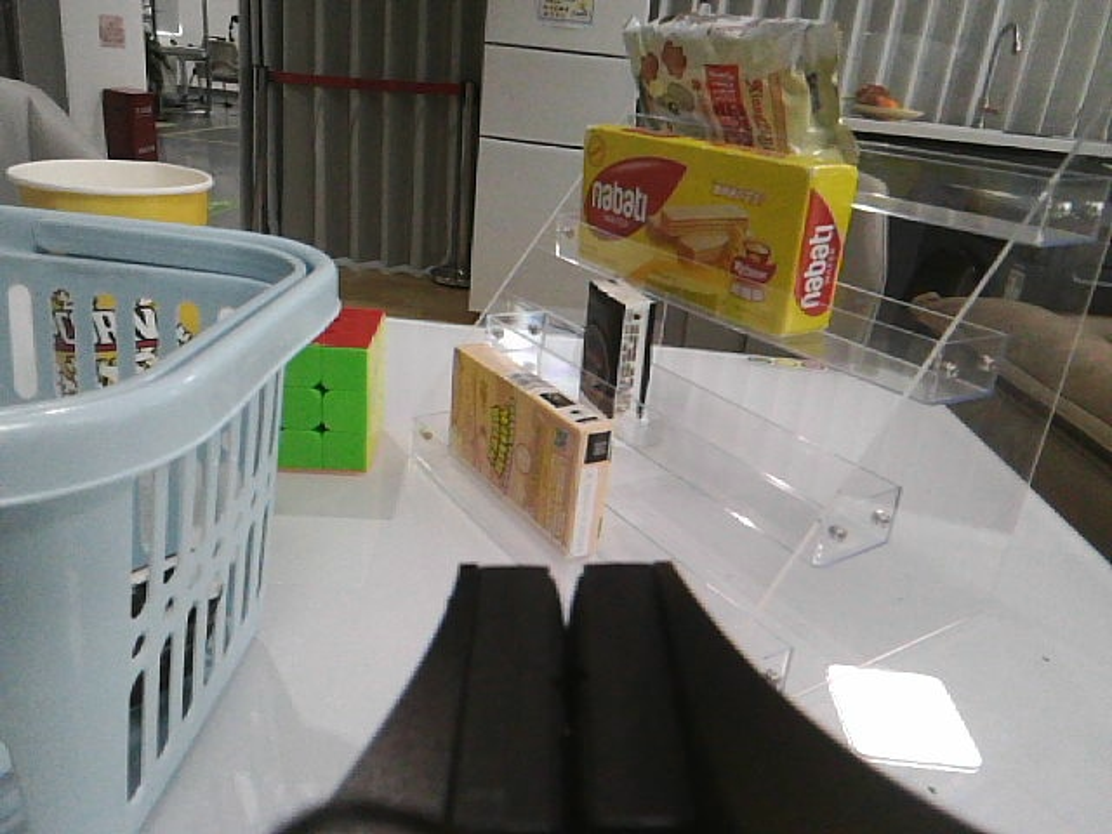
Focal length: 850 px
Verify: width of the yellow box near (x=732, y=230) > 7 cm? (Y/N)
Y

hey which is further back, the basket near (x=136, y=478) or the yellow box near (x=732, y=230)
The yellow box

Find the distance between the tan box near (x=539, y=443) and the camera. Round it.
50 cm

